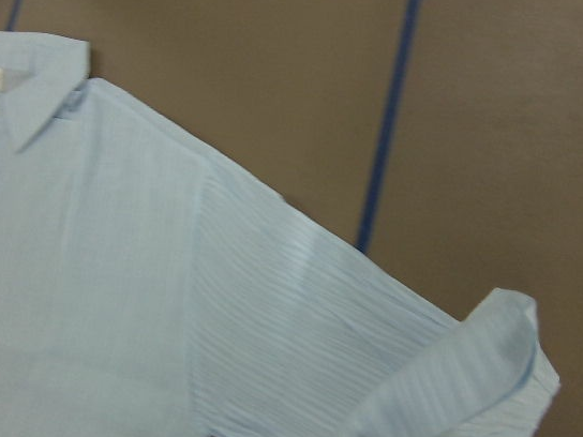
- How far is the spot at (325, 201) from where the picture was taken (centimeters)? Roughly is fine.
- 38 centimetres
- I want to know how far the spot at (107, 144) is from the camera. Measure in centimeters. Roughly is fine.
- 44 centimetres
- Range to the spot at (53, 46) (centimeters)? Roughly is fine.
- 48 centimetres
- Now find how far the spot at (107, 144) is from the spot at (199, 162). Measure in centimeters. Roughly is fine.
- 10 centimetres
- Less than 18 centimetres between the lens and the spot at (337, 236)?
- no
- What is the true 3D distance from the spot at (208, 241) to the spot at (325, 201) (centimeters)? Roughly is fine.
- 10 centimetres
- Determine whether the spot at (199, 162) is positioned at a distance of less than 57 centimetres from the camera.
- yes
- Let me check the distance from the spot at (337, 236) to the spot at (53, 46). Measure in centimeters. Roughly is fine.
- 34 centimetres
